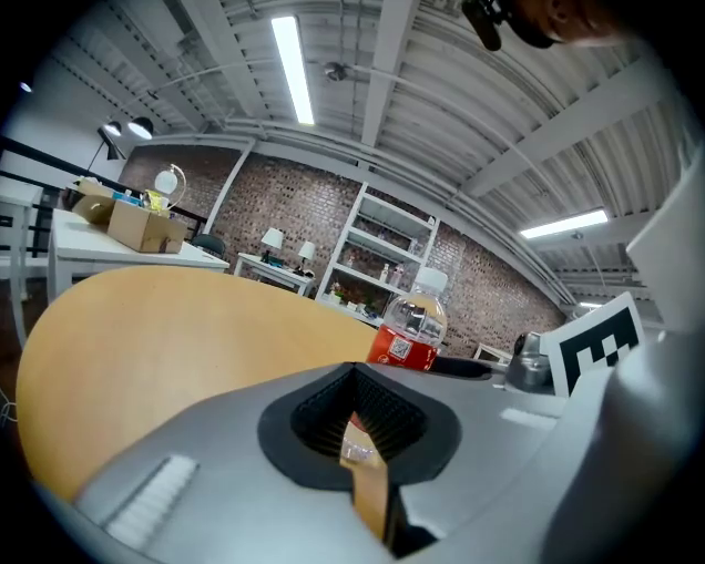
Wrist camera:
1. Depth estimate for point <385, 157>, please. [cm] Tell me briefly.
Point <385, 157> sits about 185 cm away.
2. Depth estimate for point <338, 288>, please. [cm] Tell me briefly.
Point <338, 288> sits about 197 cm away.
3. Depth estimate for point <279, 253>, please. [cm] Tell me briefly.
Point <279, 253> sits about 233 cm away.
